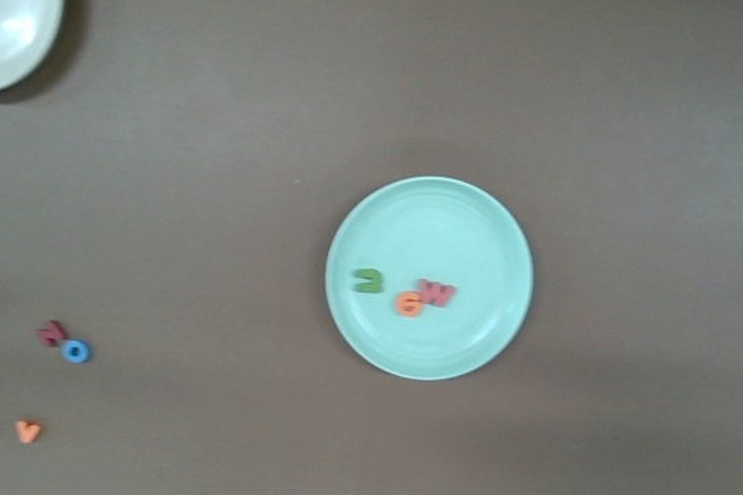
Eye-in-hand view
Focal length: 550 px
Measured across, the blue plate comes to 7.9 in.
The blue plate sits 21.3 in from the camera.
